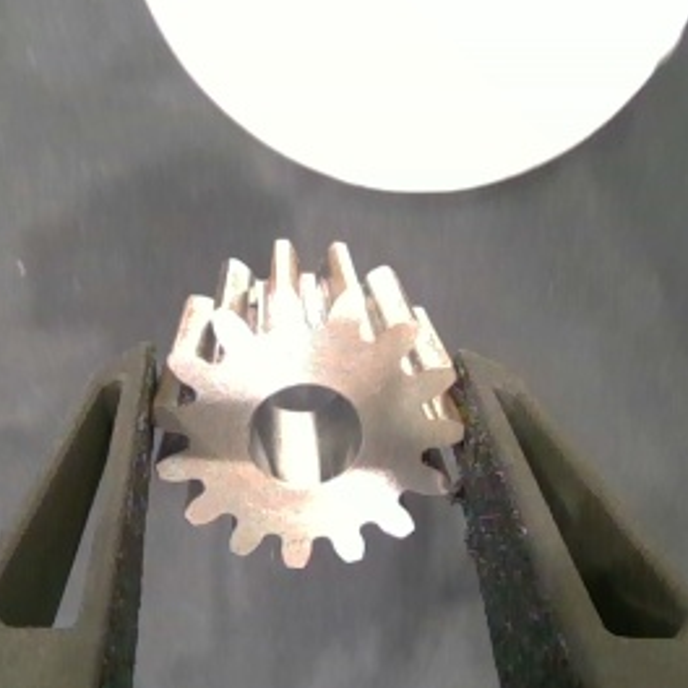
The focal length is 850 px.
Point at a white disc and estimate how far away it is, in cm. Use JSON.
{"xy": [410, 66], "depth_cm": 19.2}
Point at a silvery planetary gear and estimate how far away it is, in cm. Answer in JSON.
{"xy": [303, 436], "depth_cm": 12.5}
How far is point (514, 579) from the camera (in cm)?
9.3
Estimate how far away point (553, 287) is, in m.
0.213
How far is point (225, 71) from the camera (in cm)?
18.7
